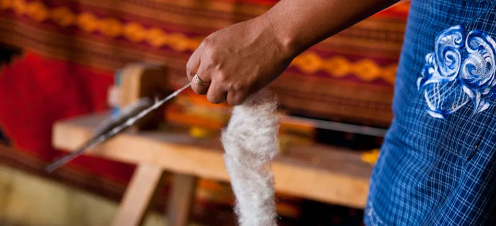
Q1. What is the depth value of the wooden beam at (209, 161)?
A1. Approximately 62.7 inches.

